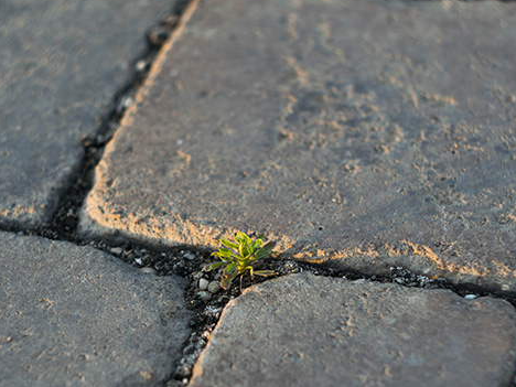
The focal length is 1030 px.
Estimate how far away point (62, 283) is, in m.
0.360
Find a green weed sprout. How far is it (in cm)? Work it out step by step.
Position in the image: (240, 258)
Opposite edges: (208, 269), (276, 243)
Apparent span = √((276 - 208)² + (269 - 243)²) = 73 px
Actual span ≈ 2.5 cm
Depth = focal length × actual span / apparent span = 1030 × 2.5 / 73 = 35.3 cm
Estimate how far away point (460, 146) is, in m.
0.396
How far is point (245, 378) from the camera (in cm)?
31.9
